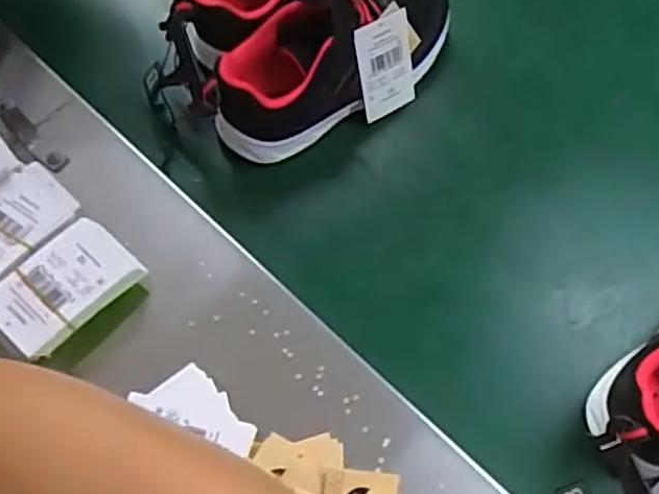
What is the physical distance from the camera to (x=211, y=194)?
0.54 meters

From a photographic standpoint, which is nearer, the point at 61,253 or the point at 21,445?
the point at 21,445

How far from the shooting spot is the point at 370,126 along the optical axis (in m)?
0.54

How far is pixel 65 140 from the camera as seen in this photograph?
0.53 m

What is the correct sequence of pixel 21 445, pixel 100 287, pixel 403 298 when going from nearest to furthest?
pixel 21 445
pixel 100 287
pixel 403 298

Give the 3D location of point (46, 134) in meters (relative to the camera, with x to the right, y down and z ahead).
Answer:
(-0.208, -0.084, 0.531)

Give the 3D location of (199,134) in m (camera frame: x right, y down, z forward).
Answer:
(-0.097, -0.085, 0.530)

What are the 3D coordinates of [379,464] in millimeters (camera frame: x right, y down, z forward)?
(32, 135, 423)

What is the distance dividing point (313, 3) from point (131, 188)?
0.18 metres

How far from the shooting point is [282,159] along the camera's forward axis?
53.1 centimetres

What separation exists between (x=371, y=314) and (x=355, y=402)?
0.08 meters

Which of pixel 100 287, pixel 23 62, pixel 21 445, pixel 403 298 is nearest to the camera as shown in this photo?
pixel 21 445

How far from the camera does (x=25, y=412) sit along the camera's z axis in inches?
11.21

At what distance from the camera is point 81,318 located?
0.44 m

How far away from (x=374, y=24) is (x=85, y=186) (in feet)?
0.78

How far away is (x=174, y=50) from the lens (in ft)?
1.66

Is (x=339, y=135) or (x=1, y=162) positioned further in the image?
(x=339, y=135)

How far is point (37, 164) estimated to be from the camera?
1.644 ft

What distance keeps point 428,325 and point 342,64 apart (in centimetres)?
19.9

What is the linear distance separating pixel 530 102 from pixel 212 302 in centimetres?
28.9

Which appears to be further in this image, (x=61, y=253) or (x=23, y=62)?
(x=23, y=62)

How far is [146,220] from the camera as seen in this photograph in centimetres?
49.6

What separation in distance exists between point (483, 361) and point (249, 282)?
0.18m
